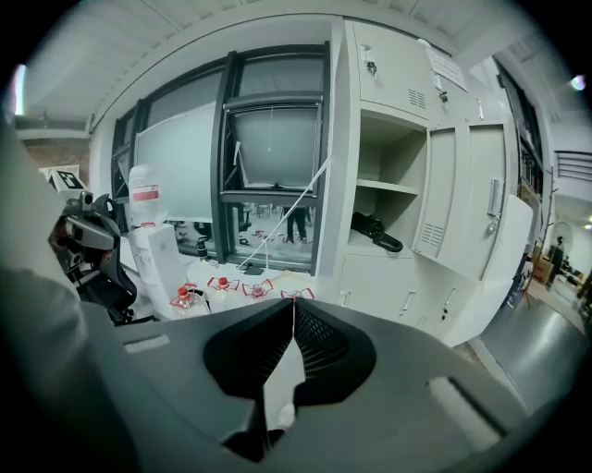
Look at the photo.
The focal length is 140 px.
| the umbrella at (376, 234) depth (from camera) | 48.1 cm. |
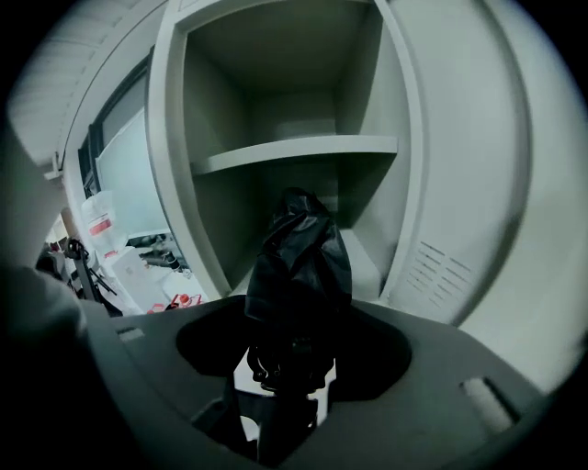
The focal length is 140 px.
| the spot at pixel (380, 172) depth (from camera) | 19.0 cm. |
